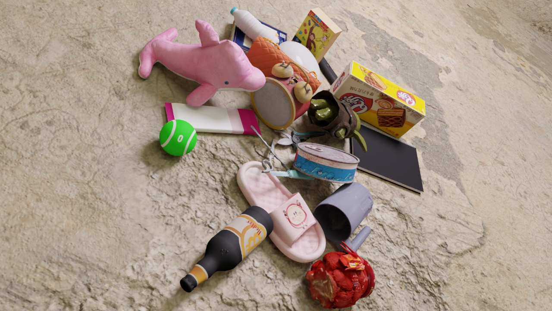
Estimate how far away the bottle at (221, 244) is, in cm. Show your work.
Edge pixels: (184, 290), (266, 212)
Real size ≈ 18.1 cm
Apparent size = √((266 − 184)² + (290 − 212)²) = 113 px
Focal length ≈ 400 px
Depth = focal length × real size ÷ apparent size = 400 × 18.1 ÷ 113 = 64.1 cm
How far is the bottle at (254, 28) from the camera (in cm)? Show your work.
Edge pixels: (230, 10), (278, 43)
Real size ≈ 13.8 cm
Apparent size = √((278 − 230)² + (43 − 10)²) = 58 px
Depth = focal length × real size ÷ apparent size = 400 × 13.8 ÷ 58 = 95.2 cm
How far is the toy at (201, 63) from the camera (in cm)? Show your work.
Edge pixels: (157, 35), (255, 91)
Real size ≈ 22.3 cm
Apparent size = √((255 − 157)² + (91 − 35)²) = 113 px
Depth = focal length × real size ÷ apparent size = 400 × 22.3 ÷ 113 = 78.9 cm
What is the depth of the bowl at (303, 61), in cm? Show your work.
Edge pixels: (283, 41), (318, 88)
Real size ≈ 14.5 cm
Apparent size = √((318 − 283)² + (88 − 41)²) = 59 px
Depth = focal length × real size ÷ apparent size = 400 × 14.5 ÷ 59 = 98.3 cm
